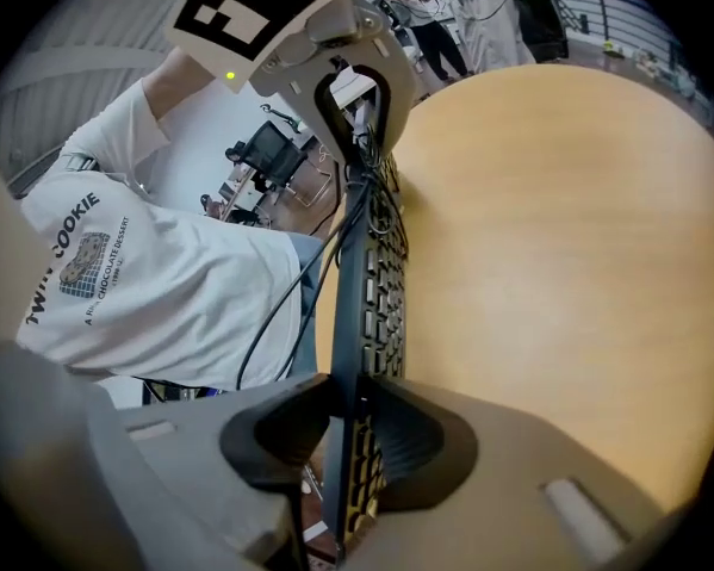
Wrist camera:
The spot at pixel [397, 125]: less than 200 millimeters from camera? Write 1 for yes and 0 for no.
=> 1
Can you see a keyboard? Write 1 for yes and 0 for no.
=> 1
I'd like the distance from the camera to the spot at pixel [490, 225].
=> ~182 millimeters
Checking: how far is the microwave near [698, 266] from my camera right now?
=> not found
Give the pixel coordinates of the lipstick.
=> can't see any lipstick
